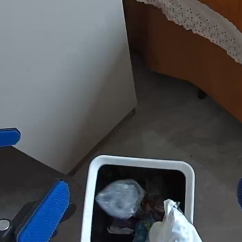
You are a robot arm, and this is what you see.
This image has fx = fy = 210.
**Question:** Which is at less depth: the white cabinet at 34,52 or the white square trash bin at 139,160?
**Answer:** white cabinet

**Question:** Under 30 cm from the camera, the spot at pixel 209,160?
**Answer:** nope

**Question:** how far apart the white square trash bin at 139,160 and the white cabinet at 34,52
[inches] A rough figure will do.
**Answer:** 11

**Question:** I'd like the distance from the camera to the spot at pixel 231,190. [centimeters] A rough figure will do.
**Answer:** 61

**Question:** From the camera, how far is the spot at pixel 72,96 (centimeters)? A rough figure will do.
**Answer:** 43

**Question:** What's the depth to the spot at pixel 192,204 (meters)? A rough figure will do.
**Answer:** 0.35

